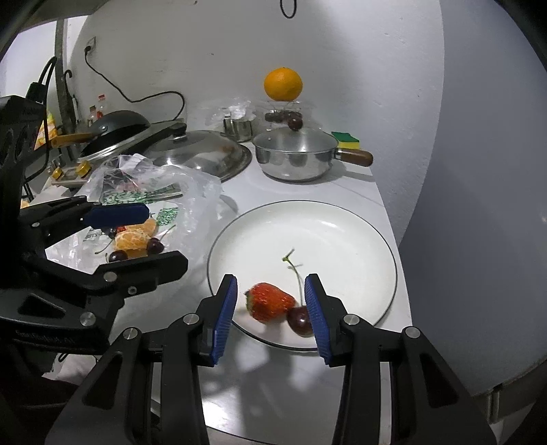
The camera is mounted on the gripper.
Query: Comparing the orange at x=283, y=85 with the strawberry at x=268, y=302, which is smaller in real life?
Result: The strawberry.
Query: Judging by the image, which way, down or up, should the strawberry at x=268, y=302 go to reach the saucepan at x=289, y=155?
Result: Up.
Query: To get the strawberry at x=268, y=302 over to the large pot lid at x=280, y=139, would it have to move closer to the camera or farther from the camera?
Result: Farther.
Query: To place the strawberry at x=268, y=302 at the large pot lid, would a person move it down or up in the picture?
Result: Up.
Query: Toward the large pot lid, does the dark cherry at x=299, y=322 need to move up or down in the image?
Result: Up.
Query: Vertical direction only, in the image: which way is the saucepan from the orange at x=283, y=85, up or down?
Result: Down.
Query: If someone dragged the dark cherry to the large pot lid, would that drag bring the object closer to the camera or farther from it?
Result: Farther.
